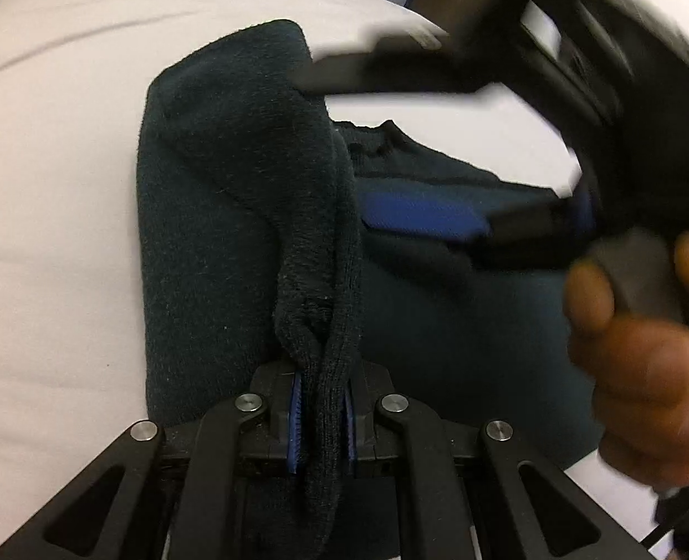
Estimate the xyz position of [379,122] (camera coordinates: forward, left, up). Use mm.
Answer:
(369, -43, 183)

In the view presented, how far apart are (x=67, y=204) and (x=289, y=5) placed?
755mm

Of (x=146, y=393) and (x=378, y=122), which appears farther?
(x=378, y=122)

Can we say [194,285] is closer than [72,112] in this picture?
Yes

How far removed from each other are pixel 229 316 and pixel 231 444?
0.076 metres

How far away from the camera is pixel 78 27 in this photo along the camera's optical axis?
32.2cm

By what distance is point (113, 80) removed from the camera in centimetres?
27.3

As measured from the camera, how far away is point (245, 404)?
0.081 metres

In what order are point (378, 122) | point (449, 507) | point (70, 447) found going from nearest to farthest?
point (449, 507) → point (70, 447) → point (378, 122)

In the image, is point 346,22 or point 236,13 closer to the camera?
point 236,13

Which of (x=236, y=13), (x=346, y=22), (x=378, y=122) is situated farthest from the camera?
(x=346, y=22)

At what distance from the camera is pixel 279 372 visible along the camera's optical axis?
10.1cm

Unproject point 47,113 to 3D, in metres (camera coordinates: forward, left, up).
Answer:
(0.217, 0.302, 0.162)

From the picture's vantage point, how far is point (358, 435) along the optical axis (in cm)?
7.7

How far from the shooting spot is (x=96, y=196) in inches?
7.83

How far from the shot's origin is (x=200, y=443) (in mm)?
64

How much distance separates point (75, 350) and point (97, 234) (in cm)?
8.4

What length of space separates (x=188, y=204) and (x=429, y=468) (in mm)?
148

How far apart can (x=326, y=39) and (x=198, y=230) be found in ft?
1.838

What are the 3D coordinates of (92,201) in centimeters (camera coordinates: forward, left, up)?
(19.5, 18.3, 5.3)

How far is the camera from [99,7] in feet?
1.263

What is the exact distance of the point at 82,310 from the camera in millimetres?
158

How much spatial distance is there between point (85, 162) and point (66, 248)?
0.290 ft
